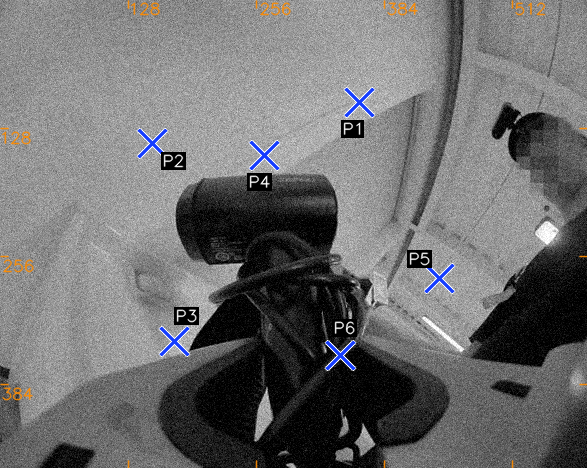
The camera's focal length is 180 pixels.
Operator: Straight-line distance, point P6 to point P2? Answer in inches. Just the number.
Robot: 16.6
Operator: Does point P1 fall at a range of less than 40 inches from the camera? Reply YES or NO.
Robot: YES.
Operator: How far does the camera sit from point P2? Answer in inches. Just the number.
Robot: 11.0
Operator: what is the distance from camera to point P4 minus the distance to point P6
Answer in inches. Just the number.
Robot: 14.8
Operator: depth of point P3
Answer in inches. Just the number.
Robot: 13.5
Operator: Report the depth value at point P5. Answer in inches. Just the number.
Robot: 95.7
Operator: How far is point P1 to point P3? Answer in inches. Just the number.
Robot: 35.4
